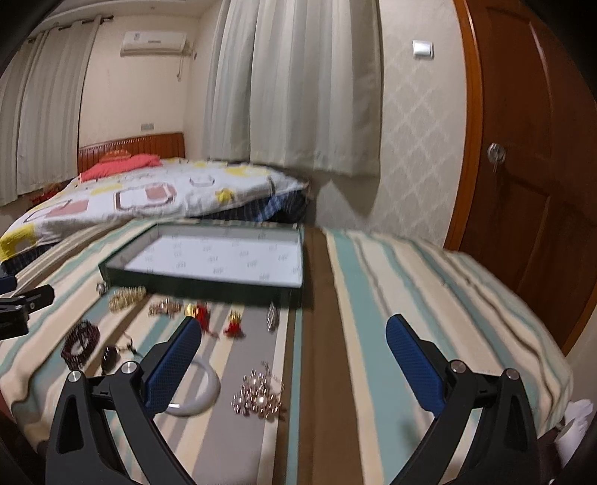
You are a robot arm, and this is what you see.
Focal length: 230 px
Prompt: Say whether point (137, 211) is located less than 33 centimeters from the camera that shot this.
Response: nope

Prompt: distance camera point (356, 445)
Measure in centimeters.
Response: 12.9 centimeters

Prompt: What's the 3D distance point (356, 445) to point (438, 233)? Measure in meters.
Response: 0.837 meters

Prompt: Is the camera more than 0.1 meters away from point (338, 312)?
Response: yep

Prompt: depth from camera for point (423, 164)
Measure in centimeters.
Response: 71.1 centimeters

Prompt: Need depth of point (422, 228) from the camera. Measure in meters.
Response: 0.791 meters

